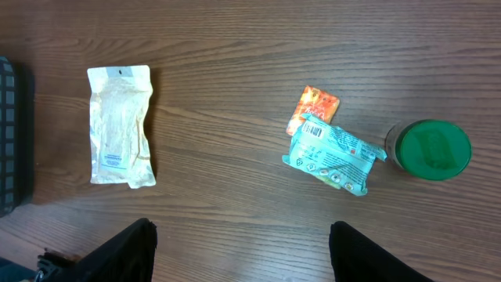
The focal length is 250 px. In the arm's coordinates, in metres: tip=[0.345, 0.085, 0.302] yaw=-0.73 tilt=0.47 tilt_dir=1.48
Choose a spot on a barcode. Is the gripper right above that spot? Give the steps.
Barcode: at (311, 129)
Where the gripper would land: (306, 154)
Gap right in the image ≈ 0.007 m
Gap up in the image ≈ 0.034 m
Image right, in the arm's axes = (cos(yaw), sin(yaw)) = (cos(-0.73), sin(-0.73)) = (0.745, -0.667)
Image up, in the arm's axes = (-sin(yaw), cos(yaw)) = (0.667, 0.745)
Move = gap right × image right + gap up × image up = 0.007 × (0.745, -0.667) + 0.034 × (0.667, 0.745) = (0.028, 0.021) m
Goal = tip + move = (0.345, 0.085) + (0.028, 0.021) = (0.373, 0.106) m
Length of the move = √(0.028² + 0.021²) = 0.035 m
Lined up (within 0.02 m)? 0.035 ≥ 0.02, so no
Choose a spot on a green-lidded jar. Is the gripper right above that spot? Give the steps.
Green-lidded jar: at (428, 145)
Where the gripper would land: (306, 154)
Gap right in the image ≈ 0.132 m
Gap up in the image ≈ 0.019 m
Image right, in the arm's axes = (cos(yaw), sin(yaw)) = (cos(-0.73), sin(-0.73)) = (0.745, -0.667)
Image up, in the arm's axes = (-sin(yaw), cos(yaw)) = (0.667, 0.745)
Move = gap right × image right + gap up × image up = 0.132 × (0.745, -0.667) + 0.019 × (0.667, 0.745) = (0.111, -0.074) m
Goal = tip + move = (0.345, 0.085) + (0.111, -0.074) = (0.456, 0.011) m
Length of the move = √(0.111² + (-0.074)²) = 0.133 m
Lined up (within 0.02 m)? 0.133 ≥ 0.02, so no
